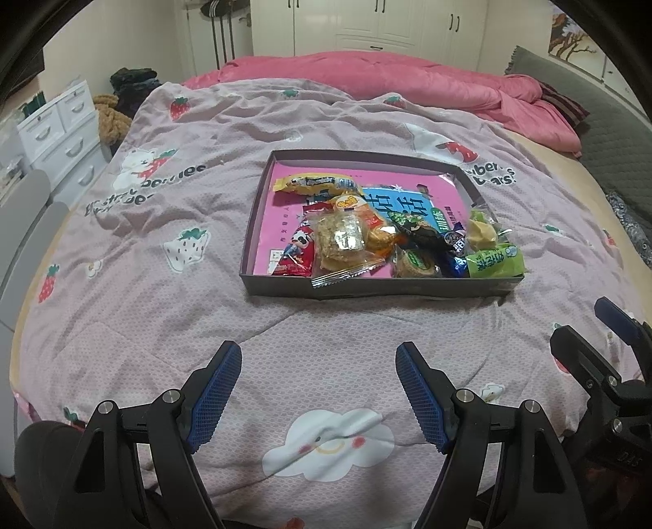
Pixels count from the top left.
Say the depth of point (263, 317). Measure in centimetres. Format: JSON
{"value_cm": 21.7}
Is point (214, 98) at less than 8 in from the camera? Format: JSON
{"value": false}
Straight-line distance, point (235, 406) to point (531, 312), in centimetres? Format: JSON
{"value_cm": 33.3}
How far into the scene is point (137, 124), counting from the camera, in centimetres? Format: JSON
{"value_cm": 41.0}
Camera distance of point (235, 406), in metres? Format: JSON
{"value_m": 0.171}
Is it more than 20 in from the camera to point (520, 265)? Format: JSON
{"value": false}
